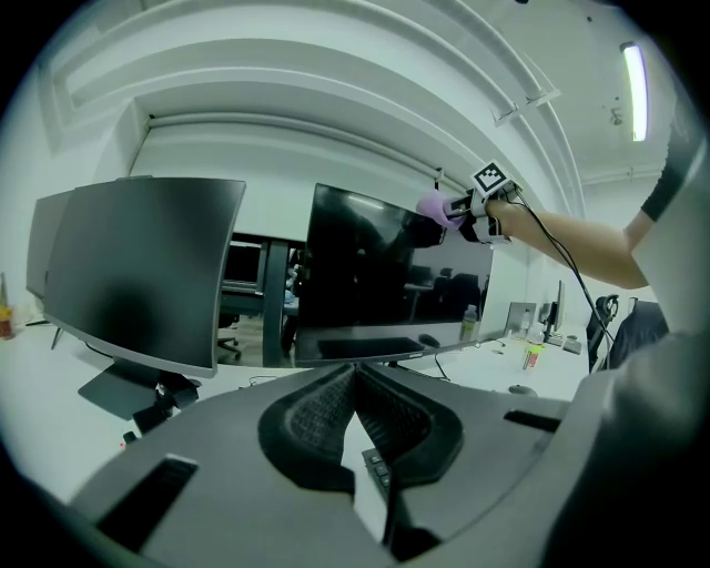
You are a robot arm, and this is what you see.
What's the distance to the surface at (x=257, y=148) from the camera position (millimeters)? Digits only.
599
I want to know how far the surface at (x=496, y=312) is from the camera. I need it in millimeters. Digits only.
1318
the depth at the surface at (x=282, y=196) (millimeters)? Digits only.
666
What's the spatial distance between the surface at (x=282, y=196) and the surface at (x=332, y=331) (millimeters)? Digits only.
646
